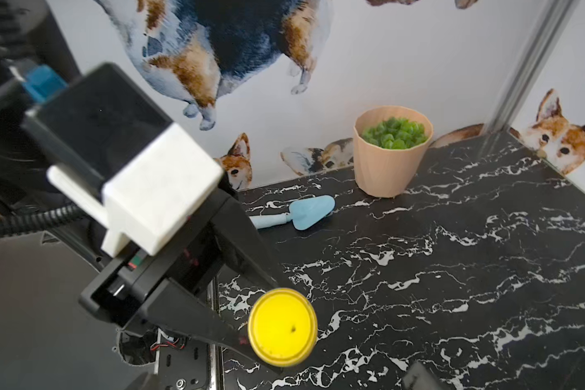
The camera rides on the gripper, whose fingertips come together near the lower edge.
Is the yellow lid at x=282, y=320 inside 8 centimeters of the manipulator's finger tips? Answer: Yes.
